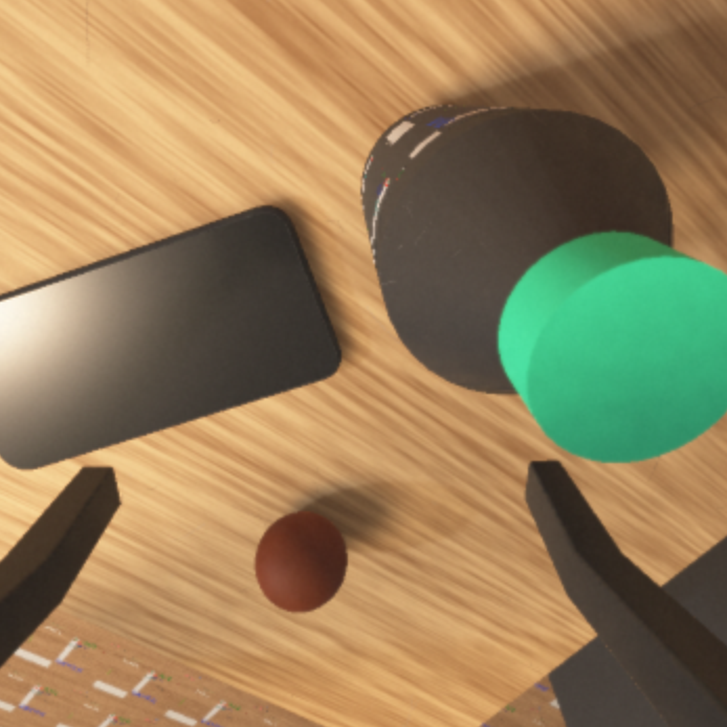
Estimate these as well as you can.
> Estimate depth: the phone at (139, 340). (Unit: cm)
Estimated at 21.6 centimeters.
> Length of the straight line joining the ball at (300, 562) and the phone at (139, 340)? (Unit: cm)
Estimated: 11.6 centimeters.
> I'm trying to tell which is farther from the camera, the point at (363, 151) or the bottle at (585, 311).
The farther one is the point at (363, 151).
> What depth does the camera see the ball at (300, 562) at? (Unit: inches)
That's 9.3 inches.
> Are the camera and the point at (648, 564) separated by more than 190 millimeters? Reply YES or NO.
YES
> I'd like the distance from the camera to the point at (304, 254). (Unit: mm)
Close to 208 millimeters.
